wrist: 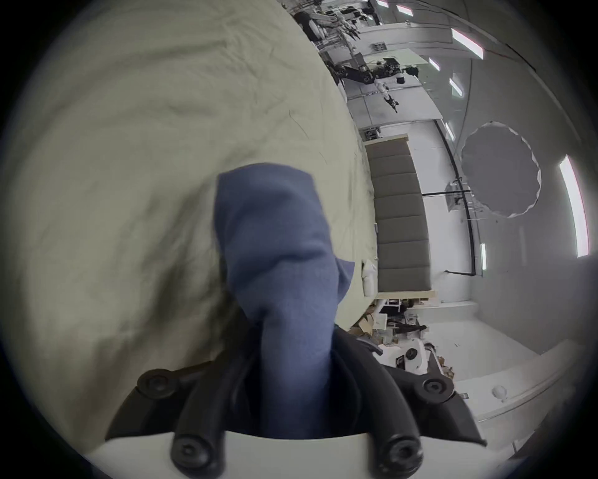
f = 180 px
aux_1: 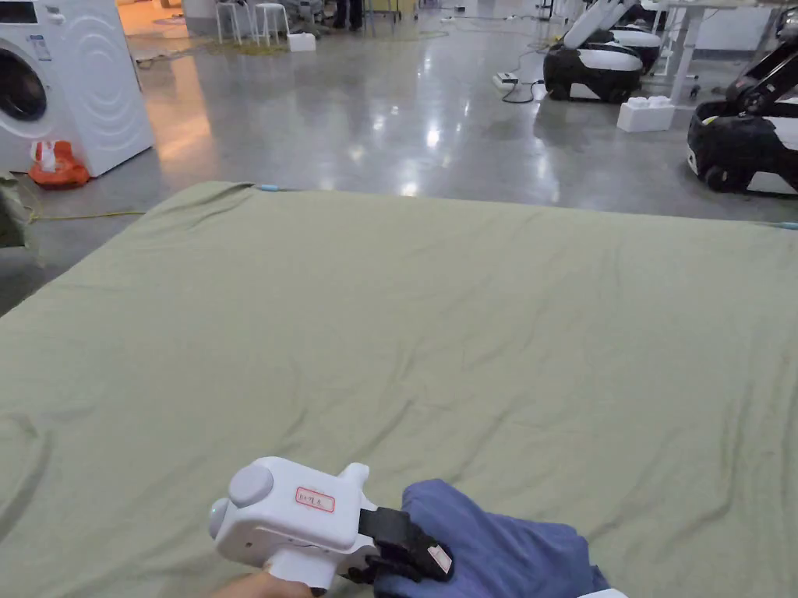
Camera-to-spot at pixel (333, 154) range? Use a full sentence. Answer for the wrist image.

The spot at pixel (333, 154) appears at a camera distance of 14.8 inches.

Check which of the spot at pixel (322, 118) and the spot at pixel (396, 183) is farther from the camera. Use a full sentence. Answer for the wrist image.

Ranking the spot at pixel (322, 118) and the spot at pixel (396, 183) by depth, the farther comes out as the spot at pixel (396, 183).

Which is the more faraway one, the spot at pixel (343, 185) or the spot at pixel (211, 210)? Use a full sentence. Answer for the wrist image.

Of the spot at pixel (343, 185) and the spot at pixel (211, 210), the one with the larger depth is the spot at pixel (343, 185).

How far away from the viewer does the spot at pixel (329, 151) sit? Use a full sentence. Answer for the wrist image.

The distance between the lens and the spot at pixel (329, 151) is 13.8 inches.

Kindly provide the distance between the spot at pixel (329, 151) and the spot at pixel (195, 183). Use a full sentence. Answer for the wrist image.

The 3D distance between the spot at pixel (329, 151) and the spot at pixel (195, 183) comes to 12.9 inches.

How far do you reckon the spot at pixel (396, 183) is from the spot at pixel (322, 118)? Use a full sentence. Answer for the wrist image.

A string stretched from the spot at pixel (396, 183) to the spot at pixel (322, 118) would measure 37.4 inches.

